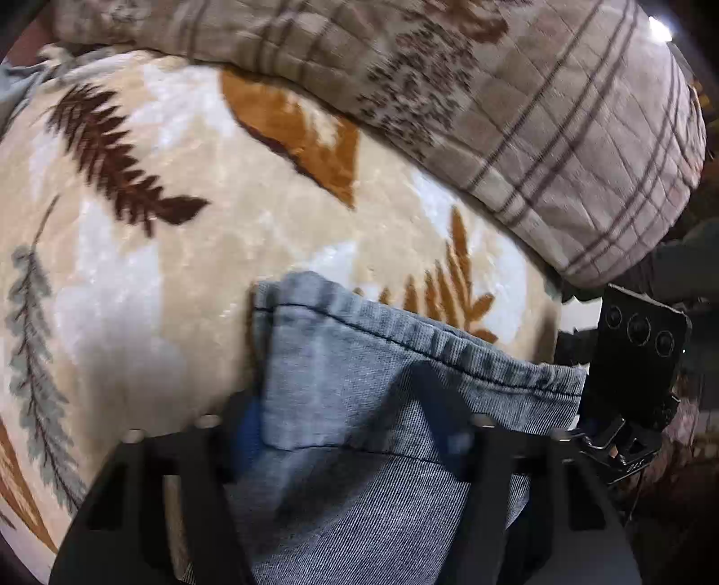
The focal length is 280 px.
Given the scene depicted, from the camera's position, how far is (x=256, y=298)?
0.384ft

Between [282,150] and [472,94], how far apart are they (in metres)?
0.114

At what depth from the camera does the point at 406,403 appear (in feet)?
0.351

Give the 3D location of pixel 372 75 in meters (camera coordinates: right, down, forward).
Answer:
(0.015, -0.125, 0.122)

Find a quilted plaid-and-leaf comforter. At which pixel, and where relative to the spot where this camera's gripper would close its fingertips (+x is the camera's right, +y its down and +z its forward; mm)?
[517, 113], offset (100, -139, -19)

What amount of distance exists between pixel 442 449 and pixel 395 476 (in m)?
0.040

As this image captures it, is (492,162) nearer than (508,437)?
No

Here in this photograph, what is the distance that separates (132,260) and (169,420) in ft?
0.259

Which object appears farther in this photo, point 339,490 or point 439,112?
point 439,112

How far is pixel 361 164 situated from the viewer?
0.145 meters

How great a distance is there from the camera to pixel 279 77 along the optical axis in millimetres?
138

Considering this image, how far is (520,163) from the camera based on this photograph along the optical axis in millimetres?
129

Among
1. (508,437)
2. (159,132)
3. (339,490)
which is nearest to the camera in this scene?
(508,437)

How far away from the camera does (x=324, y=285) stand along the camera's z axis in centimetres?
11.0

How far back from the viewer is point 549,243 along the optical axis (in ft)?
0.502

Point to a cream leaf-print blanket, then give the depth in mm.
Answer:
(180, 252), 113 mm

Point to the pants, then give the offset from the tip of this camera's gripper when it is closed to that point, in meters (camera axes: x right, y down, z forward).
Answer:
(360, 360), offset (0.006, -0.007, -0.020)

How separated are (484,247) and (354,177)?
9.0 cm

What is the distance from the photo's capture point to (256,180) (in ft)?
0.418

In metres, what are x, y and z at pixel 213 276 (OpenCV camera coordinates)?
(-0.060, -0.008, 0.115)
